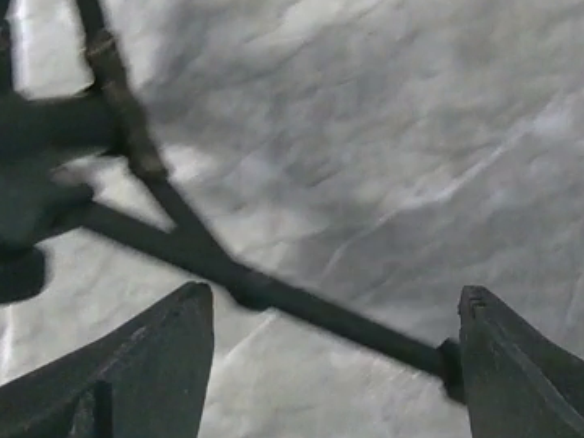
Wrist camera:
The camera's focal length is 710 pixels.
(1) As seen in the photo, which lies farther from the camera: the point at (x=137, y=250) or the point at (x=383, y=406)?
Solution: point at (x=383, y=406)
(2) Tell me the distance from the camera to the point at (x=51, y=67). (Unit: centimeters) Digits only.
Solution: 18.8
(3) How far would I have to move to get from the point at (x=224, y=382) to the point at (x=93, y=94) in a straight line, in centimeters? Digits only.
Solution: 8.3
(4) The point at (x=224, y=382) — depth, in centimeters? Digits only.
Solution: 19.0
